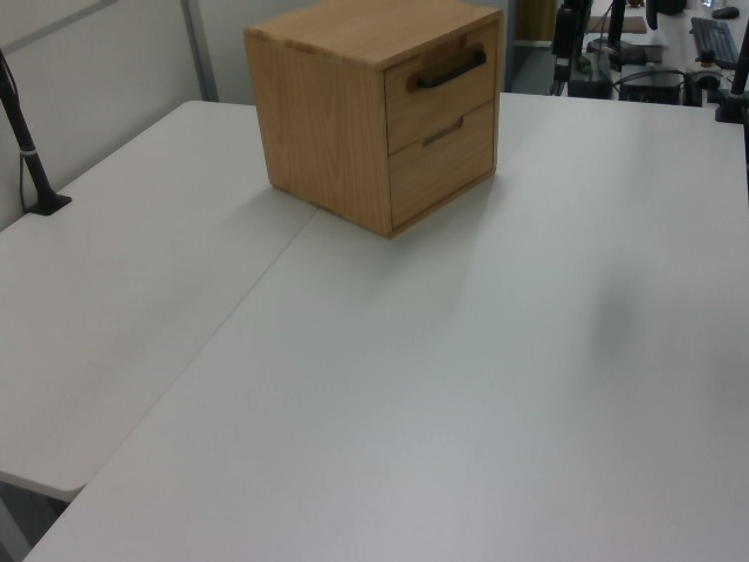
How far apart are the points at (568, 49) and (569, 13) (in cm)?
4.6
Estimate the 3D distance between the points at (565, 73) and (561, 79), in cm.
1.1
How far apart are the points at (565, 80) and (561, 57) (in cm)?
3.7
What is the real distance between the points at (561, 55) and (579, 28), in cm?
4.7
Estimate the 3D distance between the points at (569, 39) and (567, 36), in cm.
0.4
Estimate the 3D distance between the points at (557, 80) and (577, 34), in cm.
6.6
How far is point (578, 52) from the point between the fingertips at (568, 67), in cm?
4.4
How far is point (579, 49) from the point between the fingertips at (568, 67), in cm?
4.5
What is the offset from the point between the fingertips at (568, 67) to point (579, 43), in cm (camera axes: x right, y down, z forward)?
2.2, -3.9, 1.6
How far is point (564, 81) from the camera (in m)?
0.998
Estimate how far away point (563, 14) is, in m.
0.926
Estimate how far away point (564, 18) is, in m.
0.927
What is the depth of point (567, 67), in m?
0.978
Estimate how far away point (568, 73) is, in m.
0.989
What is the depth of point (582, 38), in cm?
104.4
